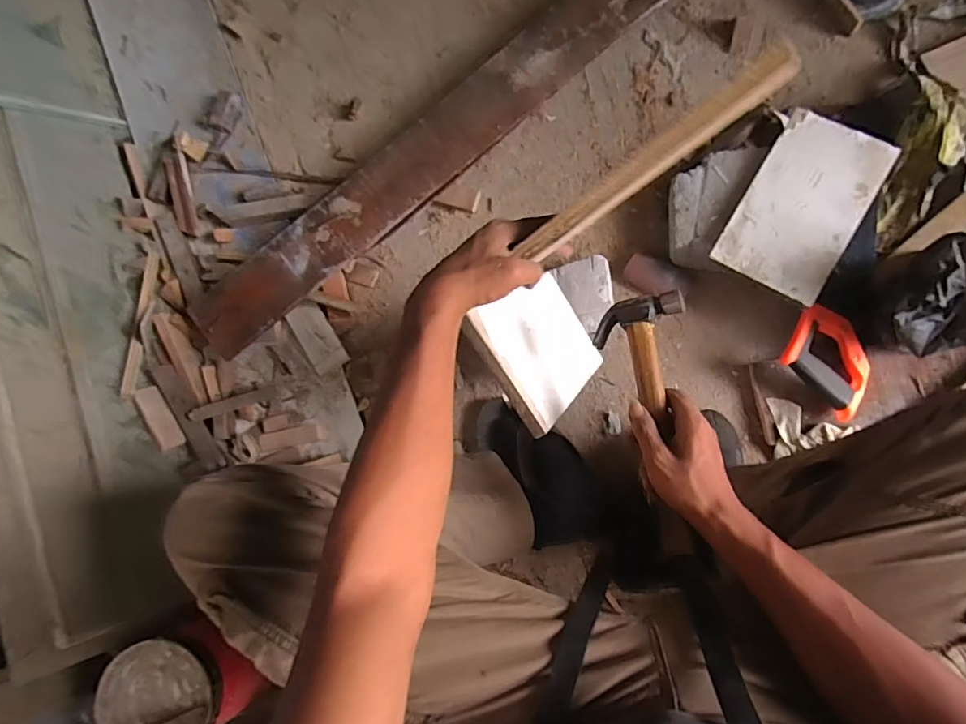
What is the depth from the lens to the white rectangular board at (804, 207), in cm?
68.6
